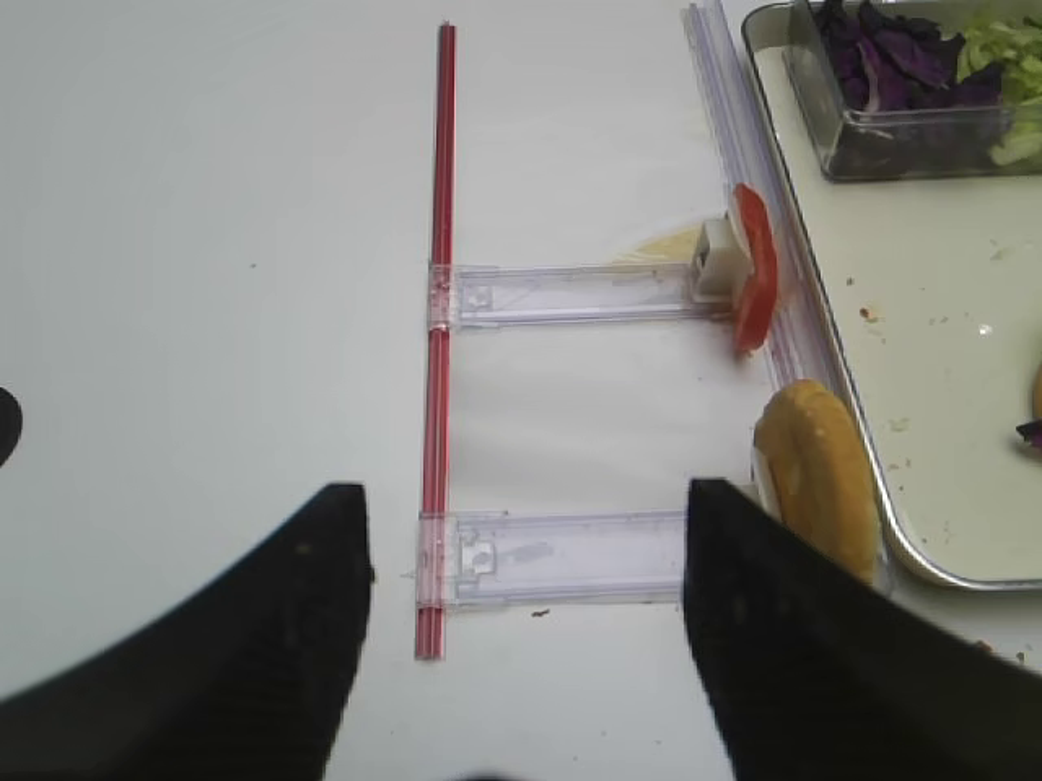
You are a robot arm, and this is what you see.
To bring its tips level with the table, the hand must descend 21 cm.
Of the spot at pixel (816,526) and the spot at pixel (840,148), the spot at pixel (840,148) is lower.
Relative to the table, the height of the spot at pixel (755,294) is 5 cm.
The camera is 32 cm above the table.
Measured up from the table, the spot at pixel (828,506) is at 9 cm.
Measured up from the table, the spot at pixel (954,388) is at 0 cm.
